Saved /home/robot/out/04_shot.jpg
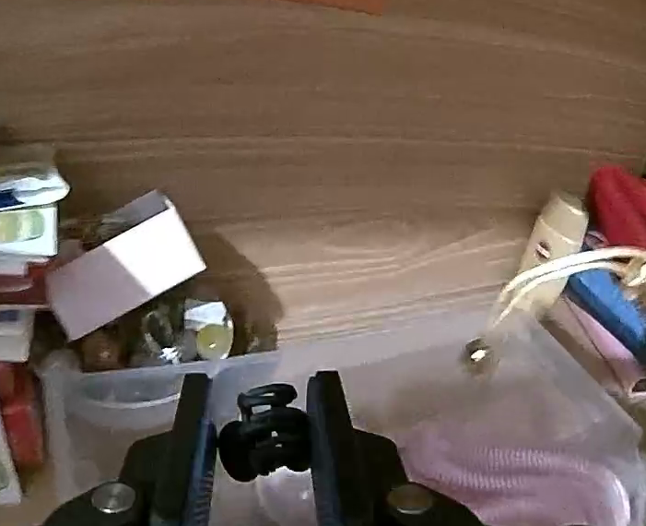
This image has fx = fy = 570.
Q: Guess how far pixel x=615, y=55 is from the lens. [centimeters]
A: ~39.2 centimetres
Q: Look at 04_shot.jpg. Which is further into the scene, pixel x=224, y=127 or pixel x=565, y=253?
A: pixel x=565, y=253
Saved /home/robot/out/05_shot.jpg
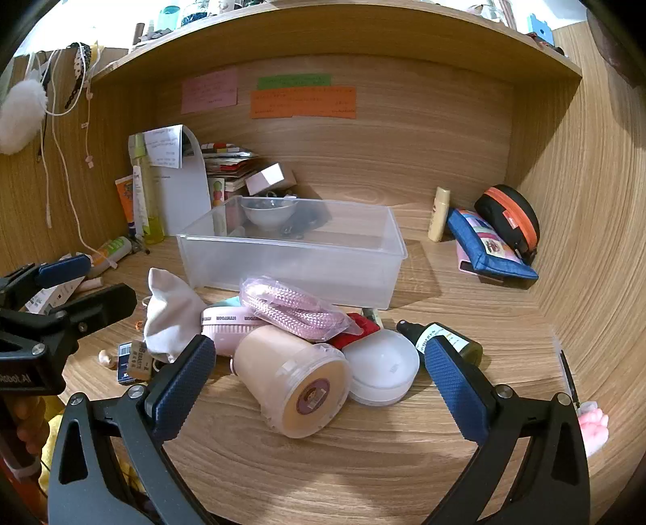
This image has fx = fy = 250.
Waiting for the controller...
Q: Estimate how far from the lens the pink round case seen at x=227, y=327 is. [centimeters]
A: ~17.4 centimetres
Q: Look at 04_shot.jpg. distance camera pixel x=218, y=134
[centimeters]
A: ~30.2 centimetres
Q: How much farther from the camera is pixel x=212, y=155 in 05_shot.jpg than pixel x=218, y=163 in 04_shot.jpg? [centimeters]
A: 8.6 centimetres
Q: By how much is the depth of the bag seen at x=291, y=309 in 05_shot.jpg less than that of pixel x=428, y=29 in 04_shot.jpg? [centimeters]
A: 15.0 centimetres
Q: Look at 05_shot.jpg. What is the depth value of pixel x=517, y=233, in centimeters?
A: ~27.9 centimetres
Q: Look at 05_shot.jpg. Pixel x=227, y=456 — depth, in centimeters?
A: ~12.9 centimetres
